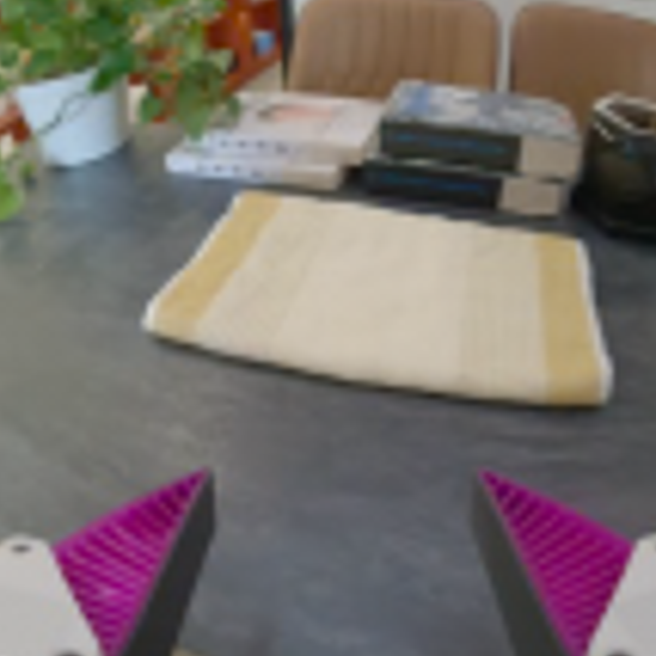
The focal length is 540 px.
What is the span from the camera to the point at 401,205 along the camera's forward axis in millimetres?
543

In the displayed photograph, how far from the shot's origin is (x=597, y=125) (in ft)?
1.57

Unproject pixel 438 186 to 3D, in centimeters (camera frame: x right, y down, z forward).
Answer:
(11.5, -14.5, 53.7)

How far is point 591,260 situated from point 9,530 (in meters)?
0.53

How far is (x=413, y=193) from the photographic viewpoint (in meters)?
0.55

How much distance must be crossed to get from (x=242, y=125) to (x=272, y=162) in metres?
0.08

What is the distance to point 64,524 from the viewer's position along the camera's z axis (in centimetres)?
28.5

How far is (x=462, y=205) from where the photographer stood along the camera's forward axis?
1.779 feet

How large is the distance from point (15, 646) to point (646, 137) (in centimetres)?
57.2

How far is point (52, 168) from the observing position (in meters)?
0.66

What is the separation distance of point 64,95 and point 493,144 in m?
0.52

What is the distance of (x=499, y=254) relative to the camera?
462 millimetres

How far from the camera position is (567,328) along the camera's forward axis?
38.4cm

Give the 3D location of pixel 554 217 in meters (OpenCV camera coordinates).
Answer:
(0.240, -0.112, 0.524)

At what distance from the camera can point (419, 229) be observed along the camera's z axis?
0.49 metres

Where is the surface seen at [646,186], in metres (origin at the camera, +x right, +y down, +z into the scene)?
(0.323, -0.134, 0.459)
